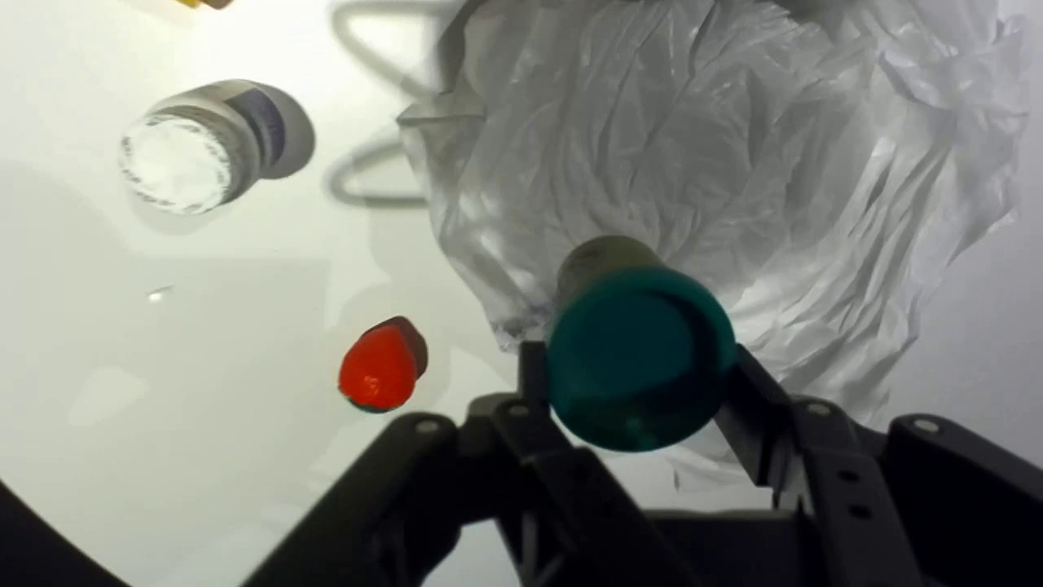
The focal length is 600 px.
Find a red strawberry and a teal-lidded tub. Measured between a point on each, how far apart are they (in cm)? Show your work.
Red strawberry: at (379, 371), depth ~ 33.0 cm
Teal-lidded tub: at (640, 338), depth ~ 15.9 cm
Difference across the image ~ 11.5 cm
Depth difference = 33.0 - 15.9 = 17.1 cm
Distance = sqrt(difference across the image**2 + depth difference**2) = sqrt(11.5**2 + 17.1**2) = 20.6 cm
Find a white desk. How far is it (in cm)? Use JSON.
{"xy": [204, 334], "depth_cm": 35.1}
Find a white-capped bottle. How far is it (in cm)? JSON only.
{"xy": [192, 155], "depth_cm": 22.6}
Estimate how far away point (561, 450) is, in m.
0.10
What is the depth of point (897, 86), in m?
0.32
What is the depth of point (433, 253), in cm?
34.8
